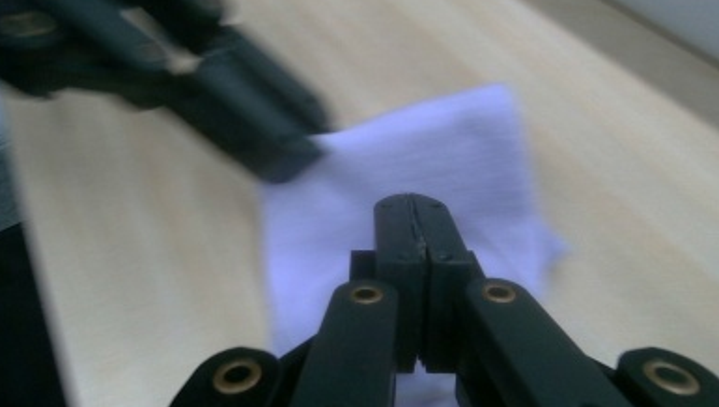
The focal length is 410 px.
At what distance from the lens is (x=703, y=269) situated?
0.431ft

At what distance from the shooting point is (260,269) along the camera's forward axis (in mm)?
144

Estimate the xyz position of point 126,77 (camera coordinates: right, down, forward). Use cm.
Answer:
(-5.3, -2.8, 9.2)

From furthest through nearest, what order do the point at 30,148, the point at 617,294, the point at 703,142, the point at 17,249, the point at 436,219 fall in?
1. the point at 17,249
2. the point at 30,148
3. the point at 703,142
4. the point at 617,294
5. the point at 436,219

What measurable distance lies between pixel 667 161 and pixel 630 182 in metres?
0.02

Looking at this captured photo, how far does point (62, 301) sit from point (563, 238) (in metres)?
0.18

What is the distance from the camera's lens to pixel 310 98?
0.12 meters

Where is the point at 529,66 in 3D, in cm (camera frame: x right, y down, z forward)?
(7.6, -6.1, 17.8)

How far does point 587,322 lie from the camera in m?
0.13

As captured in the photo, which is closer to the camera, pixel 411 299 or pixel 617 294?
pixel 411 299

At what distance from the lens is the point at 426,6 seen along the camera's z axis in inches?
7.95

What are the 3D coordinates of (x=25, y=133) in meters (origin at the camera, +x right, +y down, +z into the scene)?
(-0.148, -0.031, 0.181)

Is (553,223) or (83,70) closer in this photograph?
(83,70)

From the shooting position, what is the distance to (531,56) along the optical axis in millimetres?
181

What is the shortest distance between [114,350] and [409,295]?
4.53 inches

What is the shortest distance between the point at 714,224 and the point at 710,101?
5.8 centimetres

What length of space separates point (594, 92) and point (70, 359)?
8.67 inches

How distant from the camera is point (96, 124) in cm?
18.1

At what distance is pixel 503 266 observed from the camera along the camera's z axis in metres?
0.11

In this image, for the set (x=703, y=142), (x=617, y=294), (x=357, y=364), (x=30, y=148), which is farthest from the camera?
(x=30, y=148)

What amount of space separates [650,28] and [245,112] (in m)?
0.19

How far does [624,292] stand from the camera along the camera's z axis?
130 mm

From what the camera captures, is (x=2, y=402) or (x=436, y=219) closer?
(x=436, y=219)
